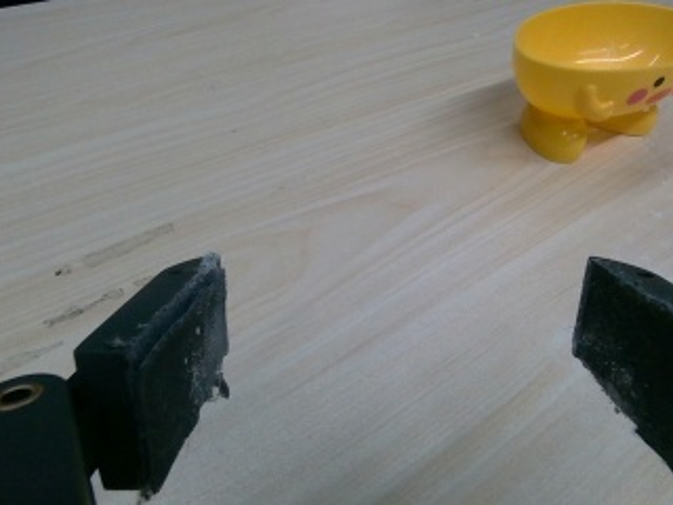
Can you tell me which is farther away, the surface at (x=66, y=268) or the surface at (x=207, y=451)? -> the surface at (x=66, y=268)
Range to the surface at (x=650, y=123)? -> 10.5 inches
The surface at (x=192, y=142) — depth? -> 10.5 inches
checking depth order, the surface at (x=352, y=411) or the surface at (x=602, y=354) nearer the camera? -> the surface at (x=602, y=354)
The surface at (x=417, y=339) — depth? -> 7.1 inches
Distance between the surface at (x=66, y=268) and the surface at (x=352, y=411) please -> 5.5 inches
